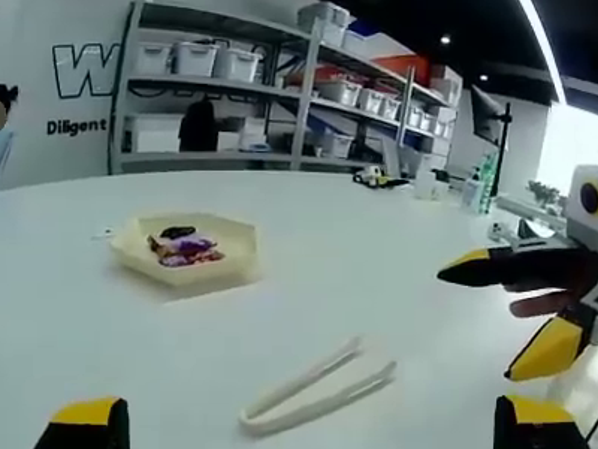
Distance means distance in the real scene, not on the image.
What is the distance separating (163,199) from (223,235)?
12.01 inches

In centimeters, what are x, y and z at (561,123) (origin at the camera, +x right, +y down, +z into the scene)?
(424.5, -184.2, 366.0)

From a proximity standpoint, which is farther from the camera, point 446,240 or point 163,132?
point 163,132

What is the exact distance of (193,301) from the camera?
0.322m

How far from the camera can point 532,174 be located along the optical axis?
4.091 m

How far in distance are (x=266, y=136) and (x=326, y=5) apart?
136.4cm

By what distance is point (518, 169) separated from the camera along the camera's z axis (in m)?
4.296

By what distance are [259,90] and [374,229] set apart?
192.2 cm

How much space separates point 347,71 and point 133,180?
3059mm

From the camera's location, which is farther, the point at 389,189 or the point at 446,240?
the point at 389,189

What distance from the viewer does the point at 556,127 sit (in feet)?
12.256

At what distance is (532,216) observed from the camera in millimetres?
2548

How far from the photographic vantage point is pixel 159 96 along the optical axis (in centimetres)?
227.1

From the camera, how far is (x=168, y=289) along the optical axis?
1.106 ft

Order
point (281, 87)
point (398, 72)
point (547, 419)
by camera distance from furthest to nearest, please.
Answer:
point (398, 72)
point (281, 87)
point (547, 419)

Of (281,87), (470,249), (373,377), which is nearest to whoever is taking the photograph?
(373,377)

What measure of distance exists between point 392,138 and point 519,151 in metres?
2.495

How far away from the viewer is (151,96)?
223.1 cm

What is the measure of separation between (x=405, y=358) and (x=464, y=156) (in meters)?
5.167

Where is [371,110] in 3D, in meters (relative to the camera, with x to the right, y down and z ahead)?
(0.733, -1.198, 3.065)

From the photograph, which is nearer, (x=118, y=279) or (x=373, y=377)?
(x=373, y=377)

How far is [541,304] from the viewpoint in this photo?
0.183 m

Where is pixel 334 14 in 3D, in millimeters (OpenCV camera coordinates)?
(290, -1905, 2373)
